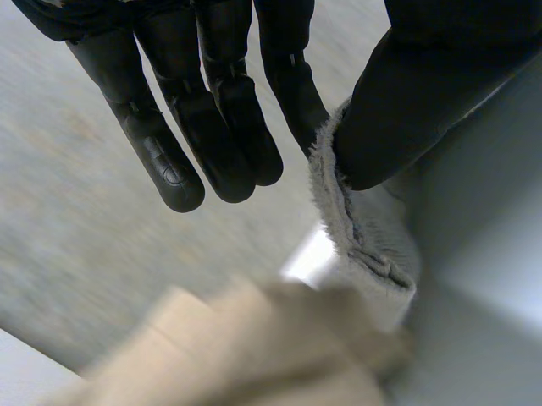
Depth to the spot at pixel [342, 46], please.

Relative to the camera, the spot at pixel [342, 46] sits at a depth of 22.9 inches.

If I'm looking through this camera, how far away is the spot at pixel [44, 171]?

The spot at pixel [44, 171] is at a depth of 20.1 inches.

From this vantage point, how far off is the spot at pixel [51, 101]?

From where the picture was taken, the spot at pixel [51, 101] is about 19.9 inches away.

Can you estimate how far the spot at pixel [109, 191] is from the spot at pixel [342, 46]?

The spot at pixel [109, 191] lies at a distance from the spot at pixel [342, 46] of about 18.3 inches.

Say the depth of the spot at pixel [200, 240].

The spot at pixel [200, 240] is at a depth of 22.1 inches.

